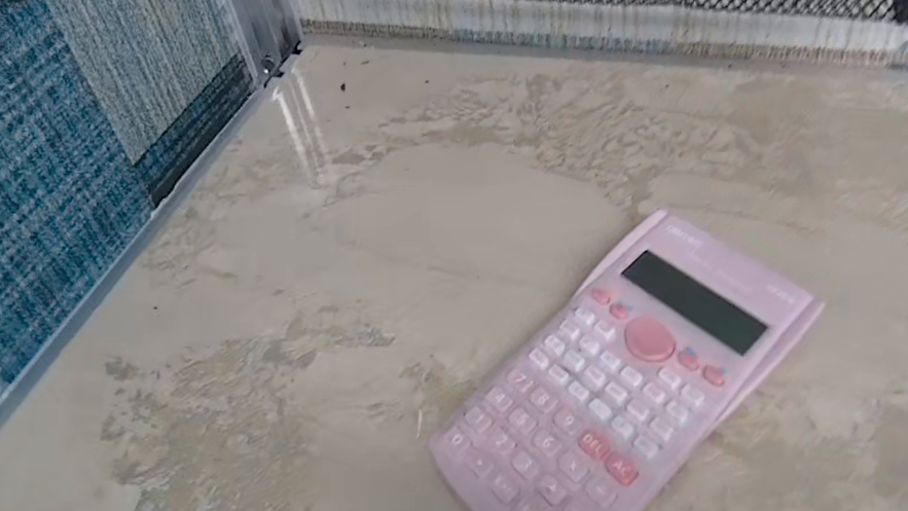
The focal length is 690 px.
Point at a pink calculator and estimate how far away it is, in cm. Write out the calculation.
Position in the image: (621, 407)
Opposite edges: (551, 319), (691, 453)
Size in pixels = √((691 − 551)² + (453 − 319)²) = 194 px
True size ≈ 7.5 cm
Distance = focal length × true size ÷ size in pixels = 690 × 7.5 ÷ 194 = 26.7 cm
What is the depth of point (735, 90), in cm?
40.8
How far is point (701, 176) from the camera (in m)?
0.361
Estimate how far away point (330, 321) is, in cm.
31.9
